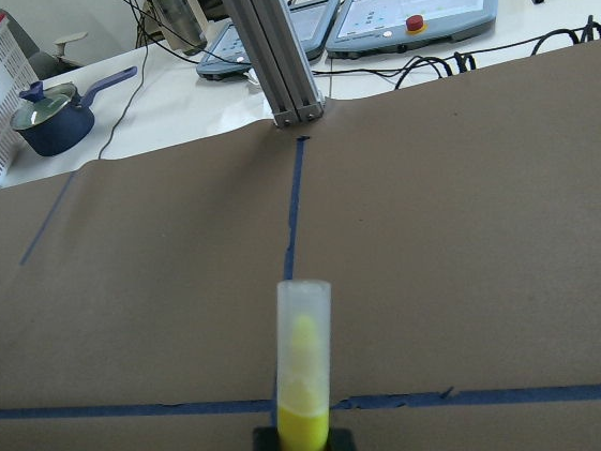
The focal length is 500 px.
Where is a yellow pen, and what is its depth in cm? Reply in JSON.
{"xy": [302, 298], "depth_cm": 14.7}
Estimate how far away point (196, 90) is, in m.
1.085
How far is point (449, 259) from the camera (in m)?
0.433
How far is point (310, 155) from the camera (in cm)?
60.8
